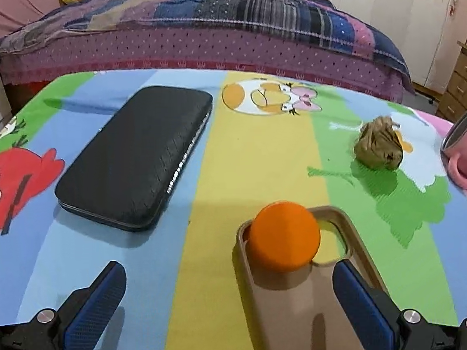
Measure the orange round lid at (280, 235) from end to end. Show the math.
Physical size ≈ 3.9 cm
Edge pixels: (250, 225), (318, 248)
Size in pixels = √((318 − 250)² + (248 − 225)²) = 72 px
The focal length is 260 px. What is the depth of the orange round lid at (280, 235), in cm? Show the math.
Depth = focal length × physical size / size in pixels = 260 × 3.9 / 72 = 14.1 cm
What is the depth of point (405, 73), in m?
0.73
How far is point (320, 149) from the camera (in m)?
0.21
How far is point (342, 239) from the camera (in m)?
0.15
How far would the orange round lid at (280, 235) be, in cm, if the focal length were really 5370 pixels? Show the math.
Depth = focal length × physical size / size in pixels = 5370 × 3.9 / 72 = 290.9 cm
